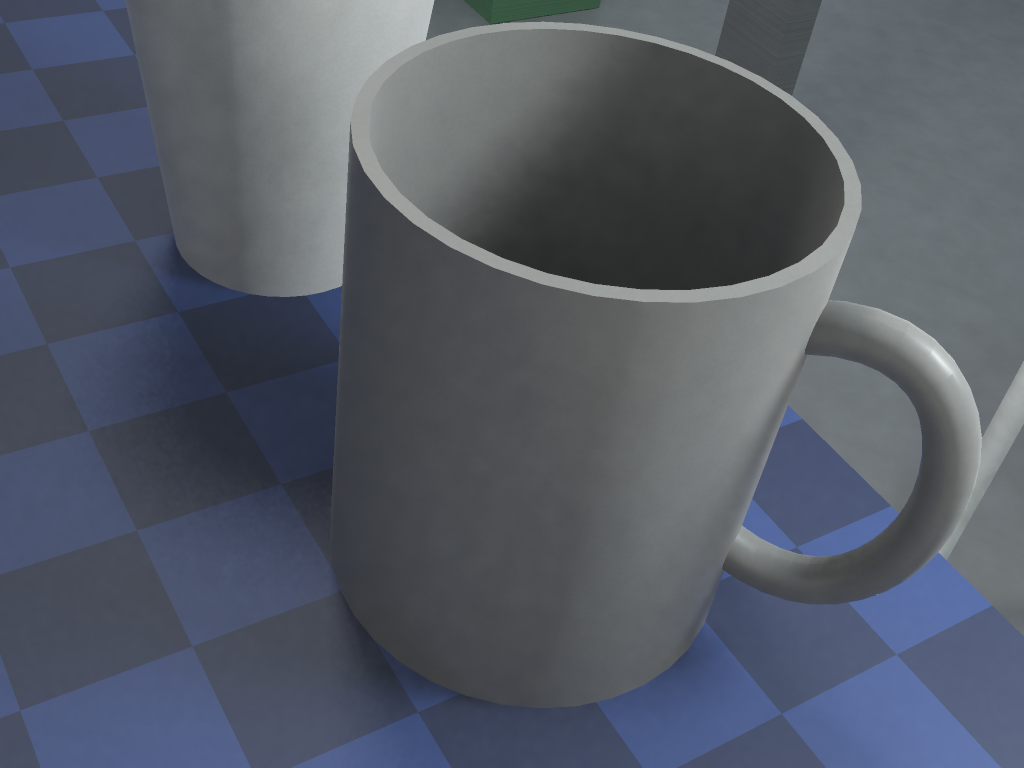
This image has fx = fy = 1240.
- Distance of point 497,421 from the lens? Report lengths in cm.
- Somewhere near 20.4 cm.
- What's the depth to point 244,6? Report lengths in cm.
- I'd say 27.4 cm.
- Which one is farther, camera-wise: the mug at pixel 586,409 or point 764,549?
- That would be point 764,549.
- I want to know how far point 764,549 is from the mug at pixel 586,409. Report lengths in cm.
- Roughly 7.6 cm in a straight line.
- What is the depth value of point 985,477? Report lengths in cm.
- It's 126.2 cm away.
